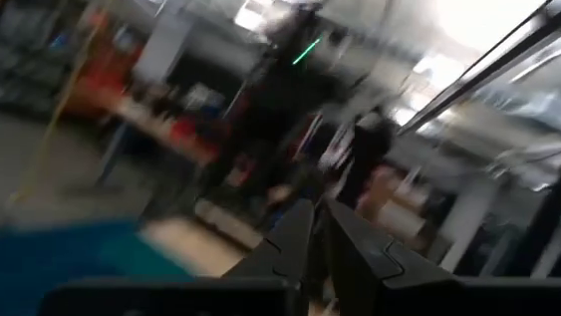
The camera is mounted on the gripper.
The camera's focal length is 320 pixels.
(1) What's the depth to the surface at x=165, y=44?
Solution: About 3.9 meters.
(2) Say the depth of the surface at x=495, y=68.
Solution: Maybe 2.5 meters.
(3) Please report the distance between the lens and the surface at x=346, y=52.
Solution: 3.7 meters, roughly.
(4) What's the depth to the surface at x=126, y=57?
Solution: The camera is 3.8 meters from the surface at x=126, y=57.
